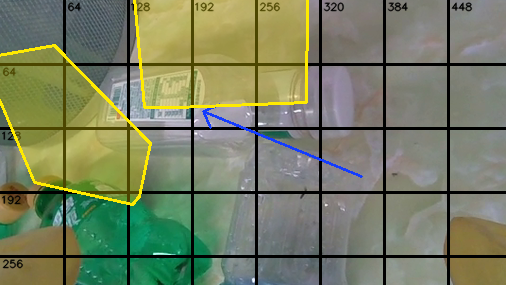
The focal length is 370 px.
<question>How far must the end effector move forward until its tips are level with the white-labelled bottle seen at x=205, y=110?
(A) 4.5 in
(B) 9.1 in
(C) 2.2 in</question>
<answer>A</answer>
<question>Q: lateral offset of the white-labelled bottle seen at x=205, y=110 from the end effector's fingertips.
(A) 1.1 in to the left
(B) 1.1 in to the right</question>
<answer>A</answer>
